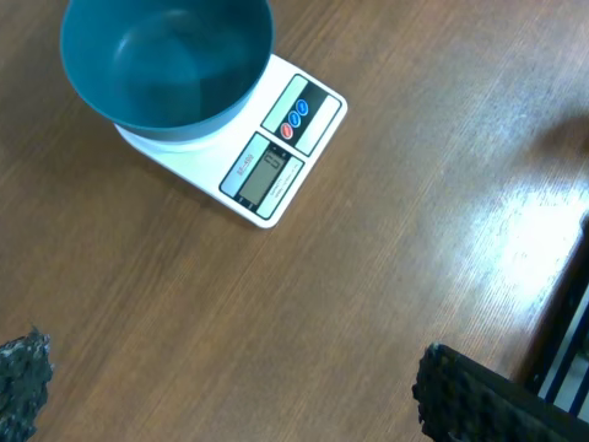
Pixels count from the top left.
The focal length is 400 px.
Query: Give the two-axis move, ignoring depth, that centers the gripper on the bowl @ (165, 62). In centimeters, please. Digits only. Use signs: + is right and down.
Result: [-7, -4]
Query: The scale @ (284, 155): nearer than 10 cm to the end effector's fingertips?
Result: no
Query: distance camera the bowl @ (165, 62)
In centimeters, please. Digits only.
Result: 38
